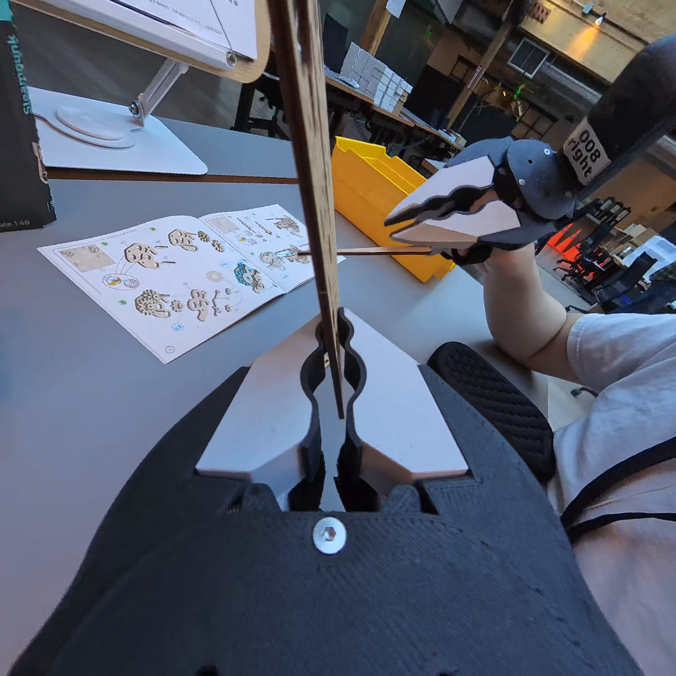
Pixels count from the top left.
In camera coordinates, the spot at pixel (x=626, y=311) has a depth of 317.0 cm.
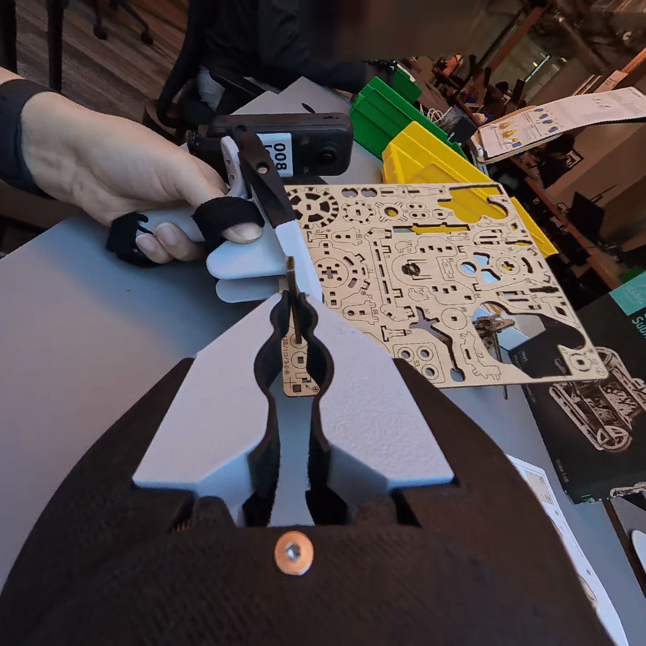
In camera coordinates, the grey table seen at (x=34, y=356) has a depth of 15.8 cm.
